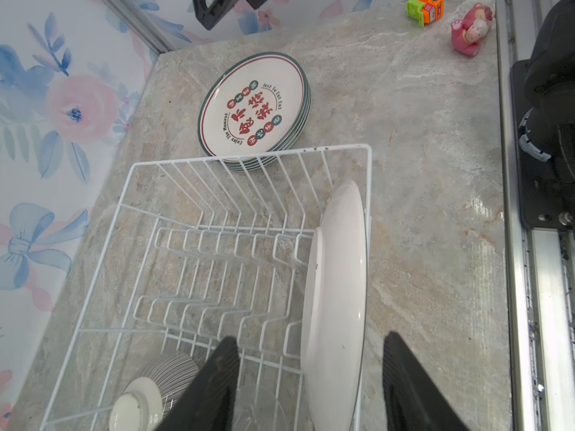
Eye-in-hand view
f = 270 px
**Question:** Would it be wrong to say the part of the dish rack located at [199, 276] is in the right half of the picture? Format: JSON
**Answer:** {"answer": "yes"}

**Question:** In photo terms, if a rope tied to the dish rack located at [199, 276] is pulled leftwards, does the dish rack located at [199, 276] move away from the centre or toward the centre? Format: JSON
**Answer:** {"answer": "away from the centre"}

